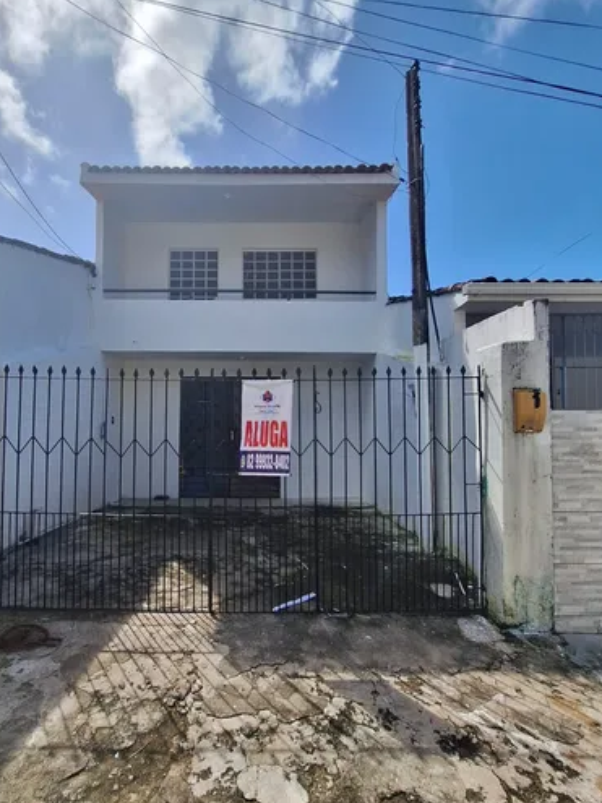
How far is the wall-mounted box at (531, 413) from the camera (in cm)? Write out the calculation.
Endpoints: (529, 387), (529, 434)
Actual size ≈ 41.8 cm
Size in the image = 434 - 387 = 47 px
Focal length ≈ 450 px
Distance from the camera = focal length · actual size / size in the image = 450 · 41.8 / 47 = 400.2 cm
